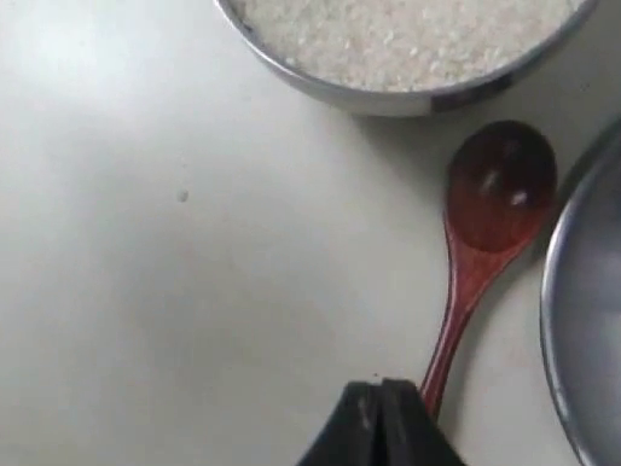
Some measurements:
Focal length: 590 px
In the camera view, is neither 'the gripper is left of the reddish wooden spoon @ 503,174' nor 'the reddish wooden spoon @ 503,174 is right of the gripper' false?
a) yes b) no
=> a)
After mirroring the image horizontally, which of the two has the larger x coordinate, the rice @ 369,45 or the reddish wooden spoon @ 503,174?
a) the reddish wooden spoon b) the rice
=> b)
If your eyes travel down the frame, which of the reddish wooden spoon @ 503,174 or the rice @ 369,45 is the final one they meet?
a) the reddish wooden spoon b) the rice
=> a)
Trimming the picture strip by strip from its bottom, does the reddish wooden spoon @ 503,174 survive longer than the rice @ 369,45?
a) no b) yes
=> a)
